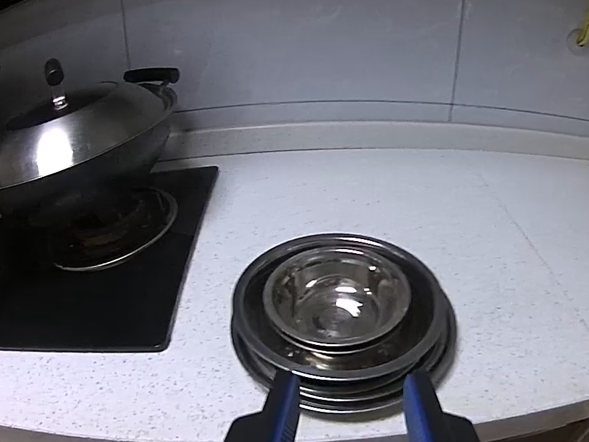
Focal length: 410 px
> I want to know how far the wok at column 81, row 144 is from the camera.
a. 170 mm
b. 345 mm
b
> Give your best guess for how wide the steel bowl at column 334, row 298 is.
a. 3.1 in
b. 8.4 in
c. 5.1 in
c
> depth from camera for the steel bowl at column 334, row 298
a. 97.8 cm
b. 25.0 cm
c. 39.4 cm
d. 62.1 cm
c
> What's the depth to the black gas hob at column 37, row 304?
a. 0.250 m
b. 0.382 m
b
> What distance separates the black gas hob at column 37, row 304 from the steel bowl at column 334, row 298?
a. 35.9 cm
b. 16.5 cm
a
